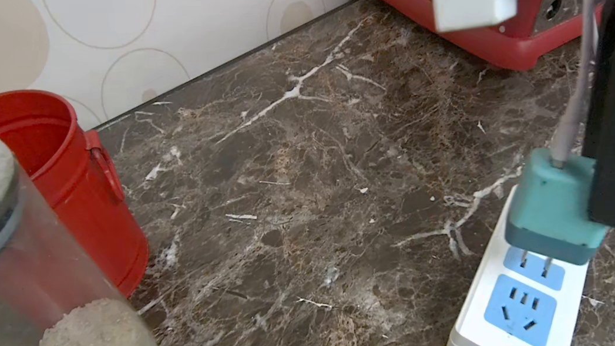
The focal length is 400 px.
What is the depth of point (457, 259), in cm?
28.9
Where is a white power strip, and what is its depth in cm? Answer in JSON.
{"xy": [514, 329], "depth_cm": 22.4}
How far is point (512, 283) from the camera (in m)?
0.24
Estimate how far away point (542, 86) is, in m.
0.41
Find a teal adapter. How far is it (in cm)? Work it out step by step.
Location: (550, 227)
Opposite edges: (547, 256), (577, 156)
Span in the image = sqrt((577 - 547)^2 + (256 - 156)^2) = 104 px
Real span ≈ 5.0 cm
Distance from the camera = focal length * real span / span in the image = 400 * 5.0 / 104 = 19.2 cm
